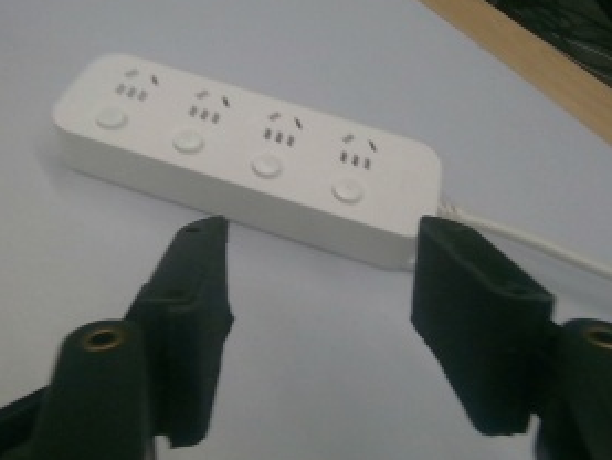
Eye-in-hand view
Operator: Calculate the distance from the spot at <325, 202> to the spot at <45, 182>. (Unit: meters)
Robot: 0.151
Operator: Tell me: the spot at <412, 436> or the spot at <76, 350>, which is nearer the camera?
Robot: spot at <76, 350>
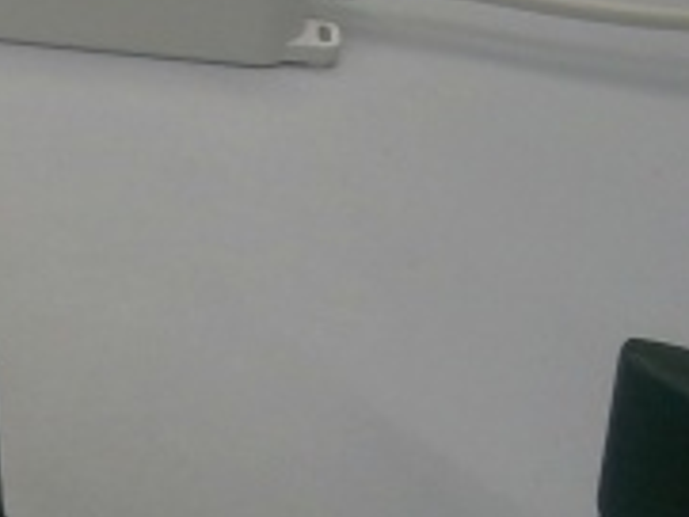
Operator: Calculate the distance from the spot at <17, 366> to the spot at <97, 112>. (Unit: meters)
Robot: 0.096
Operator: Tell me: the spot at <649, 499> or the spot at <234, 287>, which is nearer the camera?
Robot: spot at <649, 499>
